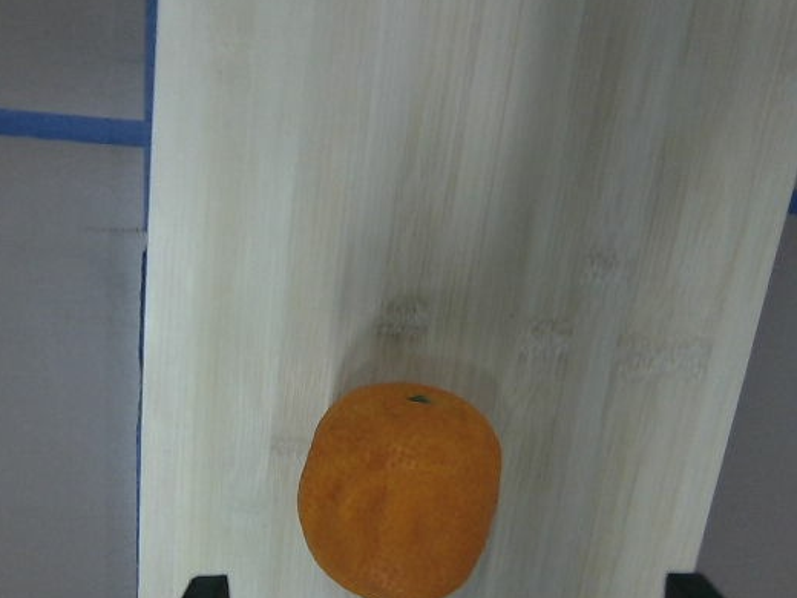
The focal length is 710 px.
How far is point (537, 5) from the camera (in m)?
0.25
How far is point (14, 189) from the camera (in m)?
0.28
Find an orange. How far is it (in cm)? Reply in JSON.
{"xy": [397, 502], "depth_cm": 22.9}
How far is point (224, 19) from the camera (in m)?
0.25
